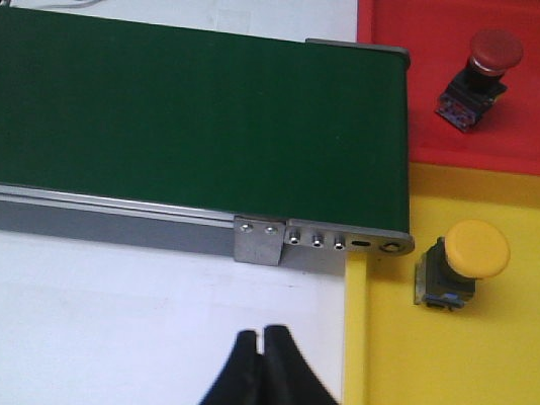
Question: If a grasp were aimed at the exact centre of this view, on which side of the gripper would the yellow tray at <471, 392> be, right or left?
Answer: Right

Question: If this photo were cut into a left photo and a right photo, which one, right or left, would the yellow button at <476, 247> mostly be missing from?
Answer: Left

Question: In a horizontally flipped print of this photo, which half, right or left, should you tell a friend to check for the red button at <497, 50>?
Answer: Left

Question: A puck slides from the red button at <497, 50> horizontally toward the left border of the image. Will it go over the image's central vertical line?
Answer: Yes

